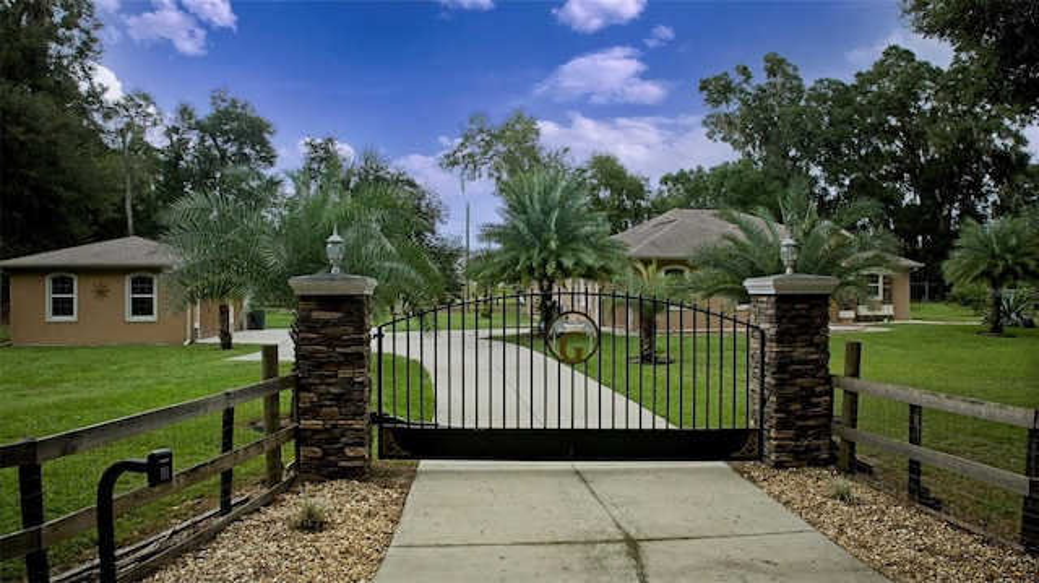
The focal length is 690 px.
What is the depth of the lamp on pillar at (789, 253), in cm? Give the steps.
Edges: (788, 236), (788, 274)
Actual span ≈ 35.6 cm
Span in the image = 274 - 236 = 38 px
Distance = focal length × actual span / span in the image = 690 × 35.6 / 38 = 646.4 cm
